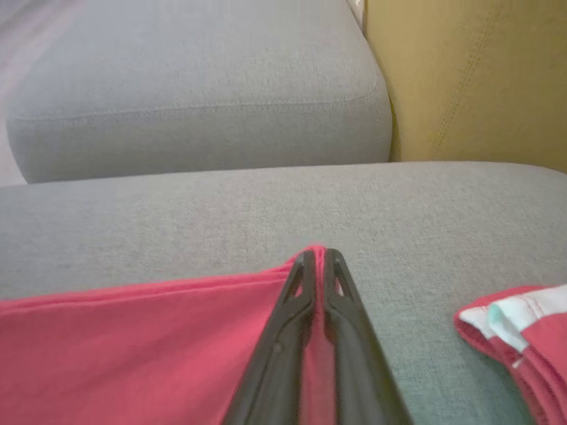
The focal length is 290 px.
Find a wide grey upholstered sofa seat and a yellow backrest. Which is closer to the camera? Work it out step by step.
Wide grey upholstered sofa seat: at (182, 84), depth ~ 37.0 cm
Yellow backrest: at (523, 78), depth ~ 30.7 cm
Compare the depths: 30.7 < 37.0
Closer: yellow backrest
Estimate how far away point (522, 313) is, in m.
0.116
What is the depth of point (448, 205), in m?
0.236
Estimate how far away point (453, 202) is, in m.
0.240
